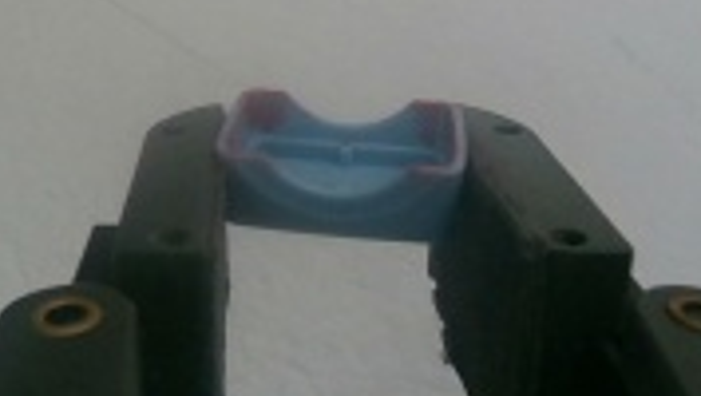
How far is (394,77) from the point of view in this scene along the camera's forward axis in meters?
0.208

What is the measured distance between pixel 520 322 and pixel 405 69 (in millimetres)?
141

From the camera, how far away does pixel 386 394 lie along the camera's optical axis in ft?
0.504

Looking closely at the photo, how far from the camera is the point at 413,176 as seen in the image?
8.1 centimetres

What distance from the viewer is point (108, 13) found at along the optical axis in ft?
0.658

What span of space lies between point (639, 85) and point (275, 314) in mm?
121

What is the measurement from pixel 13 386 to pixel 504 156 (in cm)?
4.9

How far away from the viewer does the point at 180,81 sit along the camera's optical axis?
0.627 ft

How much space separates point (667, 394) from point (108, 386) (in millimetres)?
38

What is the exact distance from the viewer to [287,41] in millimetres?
207

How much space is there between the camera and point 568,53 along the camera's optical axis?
9.01 inches

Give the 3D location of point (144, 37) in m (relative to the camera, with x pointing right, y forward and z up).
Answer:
(-0.049, 0.198, 0.038)

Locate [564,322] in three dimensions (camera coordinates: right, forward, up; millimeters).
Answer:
(17, 74, -10)

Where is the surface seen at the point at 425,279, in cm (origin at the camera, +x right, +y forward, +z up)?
(1.4, 17.1, -1.5)

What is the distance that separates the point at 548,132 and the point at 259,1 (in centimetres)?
7.7

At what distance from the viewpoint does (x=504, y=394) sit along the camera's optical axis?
7.9cm

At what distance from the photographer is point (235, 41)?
203mm

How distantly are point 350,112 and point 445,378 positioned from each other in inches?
2.60
